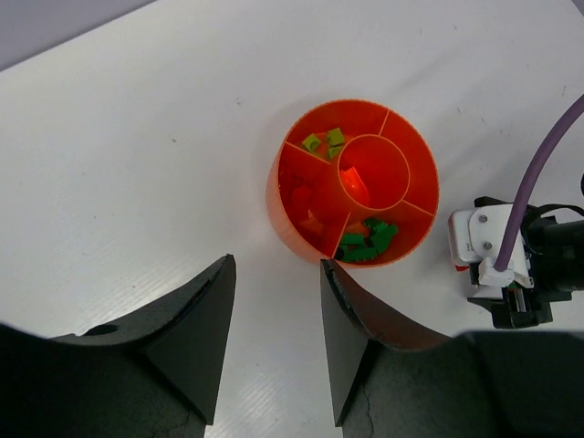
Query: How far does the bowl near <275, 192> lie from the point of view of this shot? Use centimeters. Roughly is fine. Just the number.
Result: 30
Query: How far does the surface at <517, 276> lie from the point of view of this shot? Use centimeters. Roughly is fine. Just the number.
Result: 27
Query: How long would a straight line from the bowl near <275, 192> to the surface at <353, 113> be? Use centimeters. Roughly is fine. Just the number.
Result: 11
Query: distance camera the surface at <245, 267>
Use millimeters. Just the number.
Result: 366
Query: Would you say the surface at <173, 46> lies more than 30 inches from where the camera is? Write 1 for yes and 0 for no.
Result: 0
